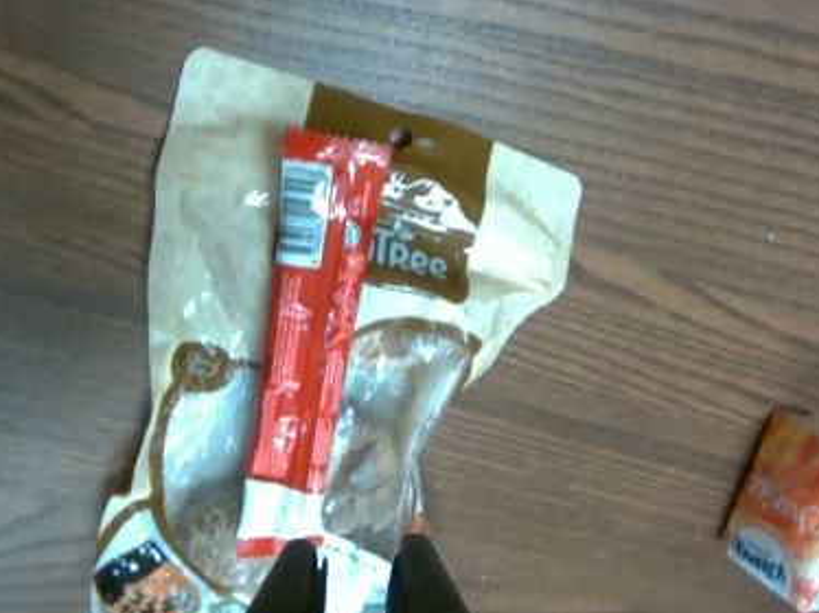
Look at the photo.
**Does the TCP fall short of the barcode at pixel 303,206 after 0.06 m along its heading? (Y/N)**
Y

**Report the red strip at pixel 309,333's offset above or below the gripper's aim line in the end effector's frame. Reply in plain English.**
The up/down offset of the red strip at pixel 309,333 from the tool axis, in the gripper's own frame, is 0.036 m down.

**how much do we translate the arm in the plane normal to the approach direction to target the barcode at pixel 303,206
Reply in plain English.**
0.012 m left and 0.007 m up in the end effector's frame.

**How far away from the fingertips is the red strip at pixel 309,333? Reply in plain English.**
It measures 0.147 m.

